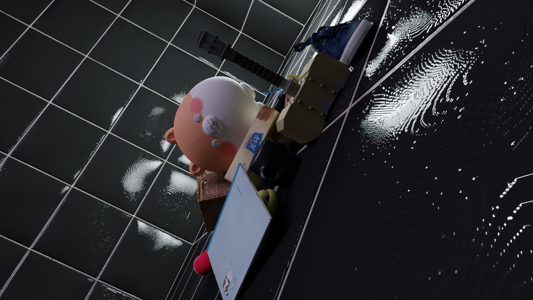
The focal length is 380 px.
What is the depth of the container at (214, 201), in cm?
111.9
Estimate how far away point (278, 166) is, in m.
0.820
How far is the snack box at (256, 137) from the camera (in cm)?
99.3
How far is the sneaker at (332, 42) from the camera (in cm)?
91.4
